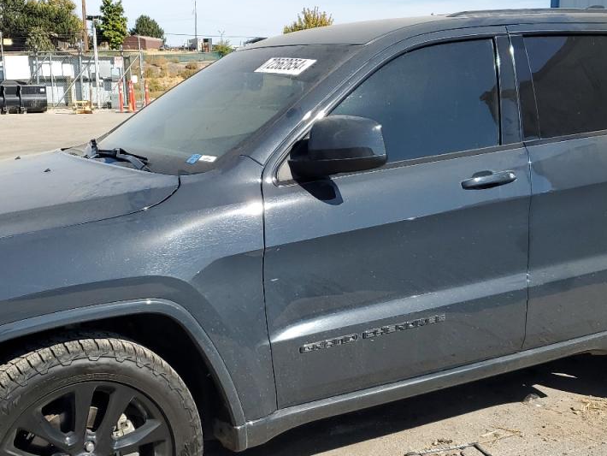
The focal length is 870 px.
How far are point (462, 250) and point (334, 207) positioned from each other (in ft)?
1.93

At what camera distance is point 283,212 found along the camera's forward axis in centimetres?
309

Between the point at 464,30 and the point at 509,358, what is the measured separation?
1378 mm

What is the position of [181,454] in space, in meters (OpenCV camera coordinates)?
(-0.42, 0.78, 2.95)

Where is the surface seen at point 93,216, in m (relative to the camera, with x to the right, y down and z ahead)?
(-0.69, -0.04, 2.87)

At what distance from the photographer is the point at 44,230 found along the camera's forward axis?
2.78m

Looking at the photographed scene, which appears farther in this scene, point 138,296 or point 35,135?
point 35,135

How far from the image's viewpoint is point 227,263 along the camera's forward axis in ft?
9.72

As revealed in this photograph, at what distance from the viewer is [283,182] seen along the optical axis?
313 centimetres

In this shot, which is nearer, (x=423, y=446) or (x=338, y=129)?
(x=338, y=129)

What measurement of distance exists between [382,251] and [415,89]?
0.71 metres

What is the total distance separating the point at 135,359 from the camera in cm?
282

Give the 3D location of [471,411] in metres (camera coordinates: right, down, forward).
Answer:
(0.81, 0.89, 4.21)

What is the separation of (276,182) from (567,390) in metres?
2.22

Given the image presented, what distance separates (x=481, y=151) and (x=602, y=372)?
6.07ft

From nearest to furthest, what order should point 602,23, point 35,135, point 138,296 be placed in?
point 138,296, point 602,23, point 35,135

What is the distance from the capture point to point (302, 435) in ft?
13.0

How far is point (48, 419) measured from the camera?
286 cm

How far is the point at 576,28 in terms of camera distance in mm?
3961

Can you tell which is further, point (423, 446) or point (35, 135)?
point (35, 135)

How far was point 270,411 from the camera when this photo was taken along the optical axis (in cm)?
313

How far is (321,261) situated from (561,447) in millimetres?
1527

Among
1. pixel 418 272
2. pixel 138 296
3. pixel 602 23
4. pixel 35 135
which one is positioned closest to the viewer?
pixel 138 296
